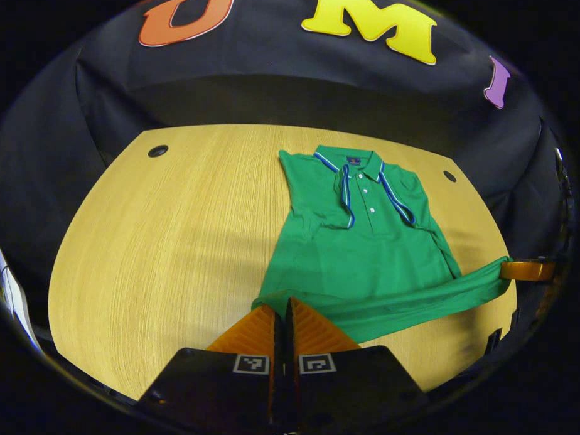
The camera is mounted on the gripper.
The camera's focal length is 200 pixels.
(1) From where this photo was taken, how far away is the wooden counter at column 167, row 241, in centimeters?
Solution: 24.6
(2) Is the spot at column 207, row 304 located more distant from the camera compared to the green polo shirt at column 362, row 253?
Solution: No.
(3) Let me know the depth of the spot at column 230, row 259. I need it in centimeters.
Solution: 24.4
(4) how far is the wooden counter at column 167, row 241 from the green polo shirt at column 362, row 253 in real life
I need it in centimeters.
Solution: 27.6
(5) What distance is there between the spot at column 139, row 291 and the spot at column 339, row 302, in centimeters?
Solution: 25.4
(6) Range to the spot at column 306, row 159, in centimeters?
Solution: 40.4
